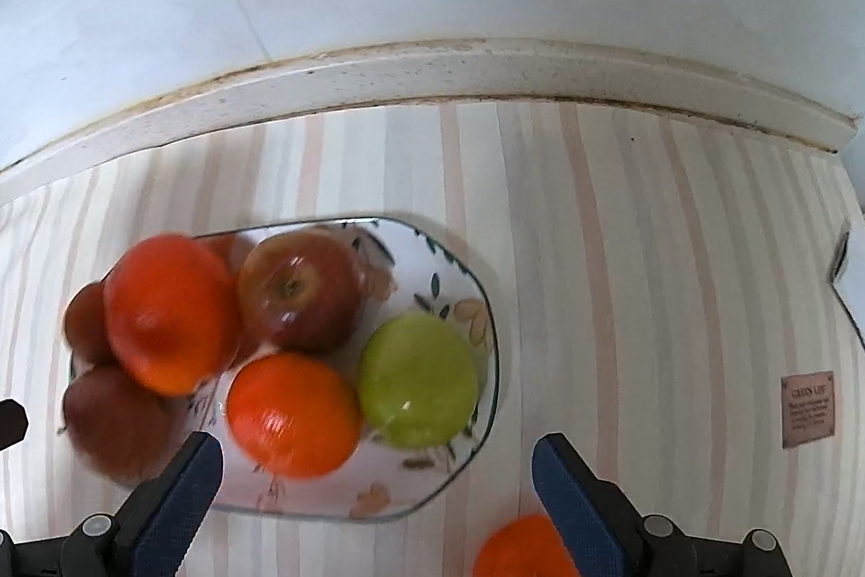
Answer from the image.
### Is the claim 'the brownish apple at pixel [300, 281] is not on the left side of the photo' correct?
No

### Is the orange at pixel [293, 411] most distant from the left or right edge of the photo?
Right

